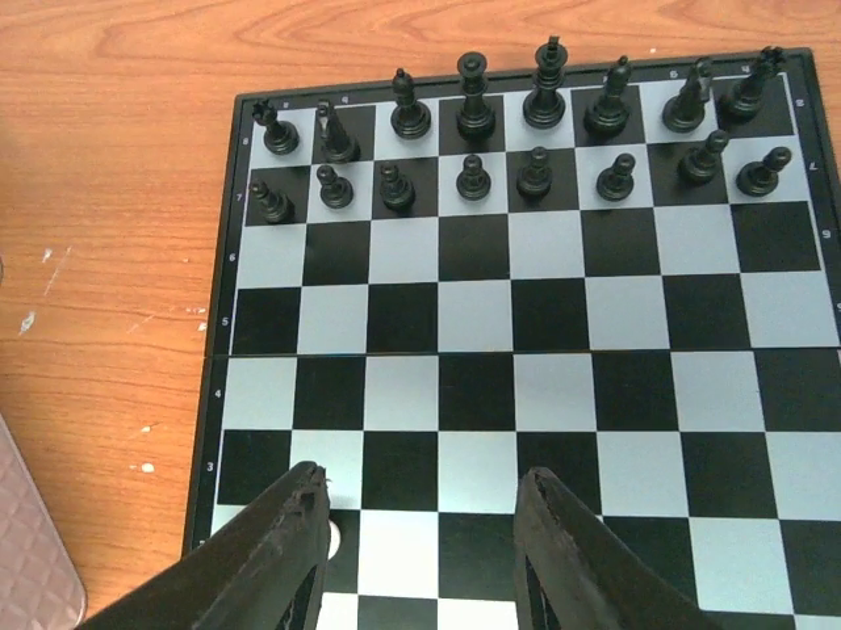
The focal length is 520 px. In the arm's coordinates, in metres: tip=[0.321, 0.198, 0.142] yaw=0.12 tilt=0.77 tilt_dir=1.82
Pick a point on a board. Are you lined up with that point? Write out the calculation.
Board: at (637, 347)
Going straight down, the gripper lands at: (466, 471)
Gap right in the picture ≈ 0.071 m
Gap up in the picture ≈ 0.049 m
Picture right, in the arm's axes = (cos(yaw), sin(yaw)) = (cos(0.12), sin(0.12)) = (0.993, 0.120)
Picture up, in the arm's axes = (-sin(yaw), cos(yaw)) = (-0.120, 0.993)
Move = gap right × picture right + gap up × picture up = 0.071 × (0.993, 0.120) + 0.049 × (-0.120, 0.993) = (0.065, 0.057) m
Target = tip + move = (0.321, 0.198) + (0.065, 0.057) = (0.386, 0.255) m
Length of the move = √(0.065² + 0.057²) = 0.086 m
Lined up (within 0.02 m)? 0.086 ≥ 0.02, so no
